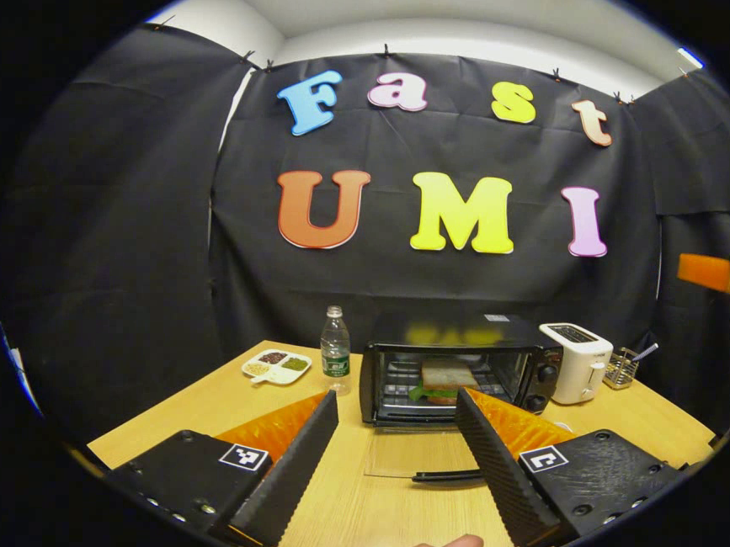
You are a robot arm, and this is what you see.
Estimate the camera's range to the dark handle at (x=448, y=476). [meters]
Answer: 0.266
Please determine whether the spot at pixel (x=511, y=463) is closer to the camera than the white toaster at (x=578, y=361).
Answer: Yes.
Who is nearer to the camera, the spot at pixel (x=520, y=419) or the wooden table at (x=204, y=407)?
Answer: spot at pixel (x=520, y=419)
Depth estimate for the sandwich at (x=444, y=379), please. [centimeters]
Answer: 44.2
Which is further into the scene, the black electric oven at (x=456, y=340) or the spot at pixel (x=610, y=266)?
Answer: spot at pixel (x=610, y=266)
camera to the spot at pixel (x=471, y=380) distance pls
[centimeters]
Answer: 42.8
